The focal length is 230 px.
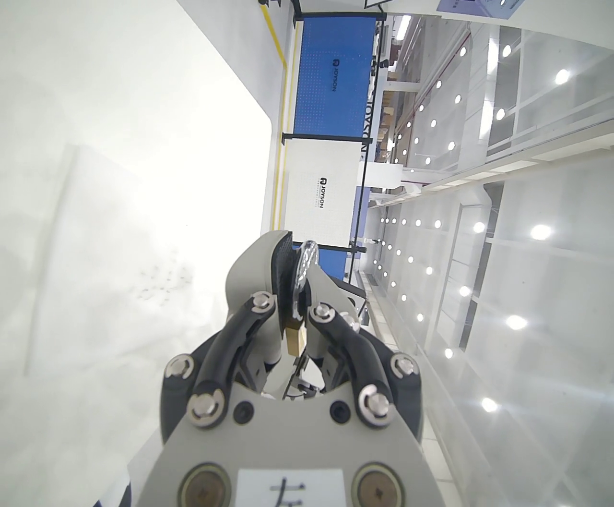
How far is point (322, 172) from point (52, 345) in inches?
123.90

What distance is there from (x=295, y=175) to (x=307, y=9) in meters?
1.997

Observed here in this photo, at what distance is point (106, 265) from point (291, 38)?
3.691 meters

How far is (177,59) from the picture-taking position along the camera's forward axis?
0.264 m

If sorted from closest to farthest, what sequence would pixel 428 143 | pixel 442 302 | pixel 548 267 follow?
pixel 548 267
pixel 442 302
pixel 428 143

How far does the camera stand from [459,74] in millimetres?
6062

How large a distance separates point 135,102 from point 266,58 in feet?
8.574

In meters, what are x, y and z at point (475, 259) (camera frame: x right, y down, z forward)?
(4.335, 0.163, 5.476)

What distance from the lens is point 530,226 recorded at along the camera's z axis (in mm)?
4240

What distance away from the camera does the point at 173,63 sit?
10.16 inches

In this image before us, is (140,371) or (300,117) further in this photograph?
(300,117)

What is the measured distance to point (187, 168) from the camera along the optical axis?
31.8cm

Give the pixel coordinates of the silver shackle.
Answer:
(307, 257)

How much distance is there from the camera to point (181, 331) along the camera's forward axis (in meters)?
0.372

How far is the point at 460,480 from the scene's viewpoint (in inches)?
184.93

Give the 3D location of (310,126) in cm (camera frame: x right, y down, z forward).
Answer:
(14.9, -165.3, 296.4)

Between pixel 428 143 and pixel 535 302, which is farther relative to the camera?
pixel 428 143

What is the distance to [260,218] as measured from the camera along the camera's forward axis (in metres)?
0.668
